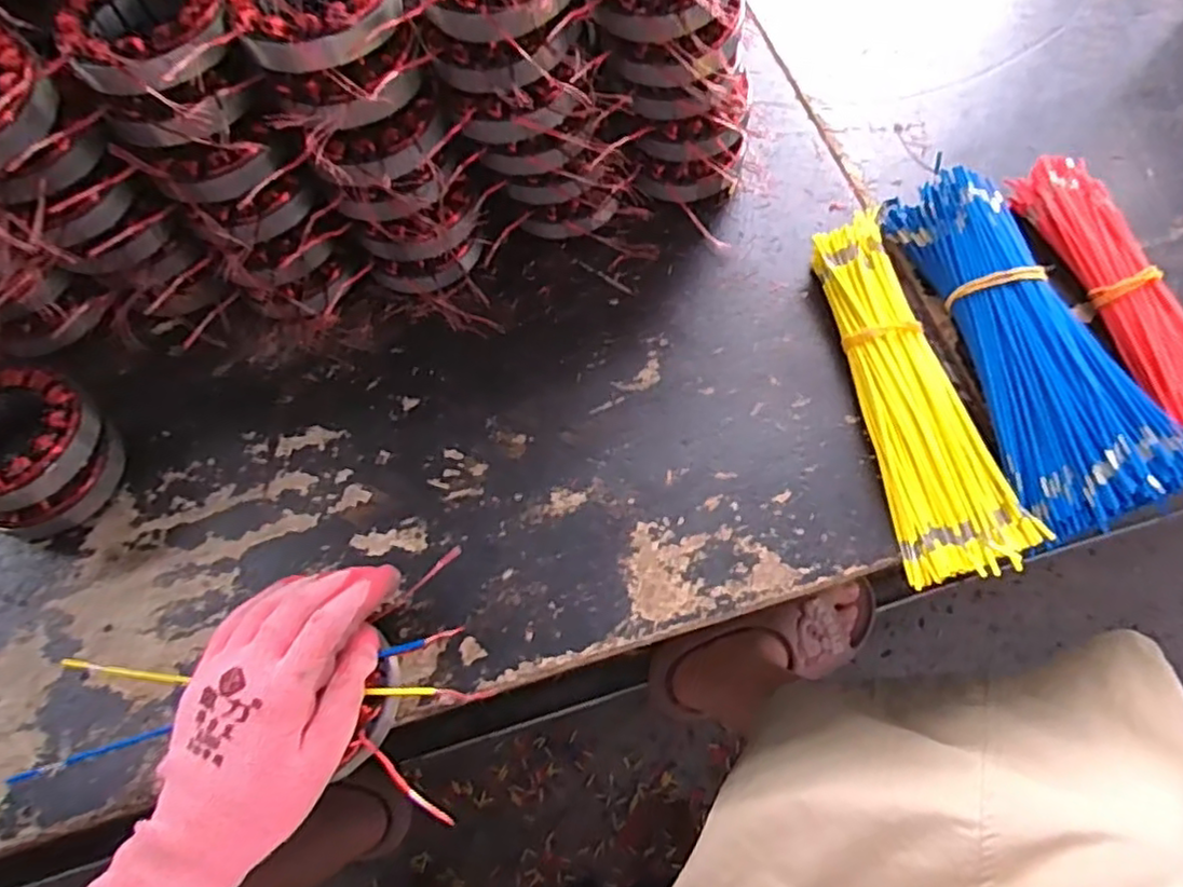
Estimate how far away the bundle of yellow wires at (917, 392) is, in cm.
44.7
